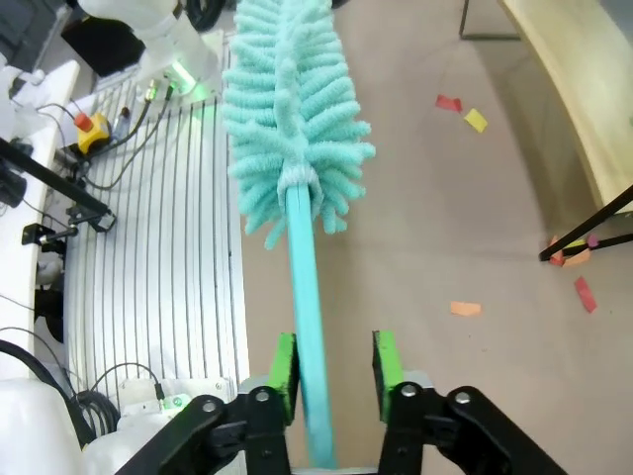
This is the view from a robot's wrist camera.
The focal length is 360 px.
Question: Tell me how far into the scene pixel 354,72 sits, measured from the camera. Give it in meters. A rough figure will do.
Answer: 0.52 m

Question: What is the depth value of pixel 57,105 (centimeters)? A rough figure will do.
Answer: 82 cm

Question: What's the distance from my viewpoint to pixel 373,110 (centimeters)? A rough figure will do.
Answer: 49 cm

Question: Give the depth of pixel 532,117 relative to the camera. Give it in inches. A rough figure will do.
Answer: 16 in

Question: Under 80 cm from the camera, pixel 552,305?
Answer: Yes

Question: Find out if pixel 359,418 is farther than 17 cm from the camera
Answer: Yes

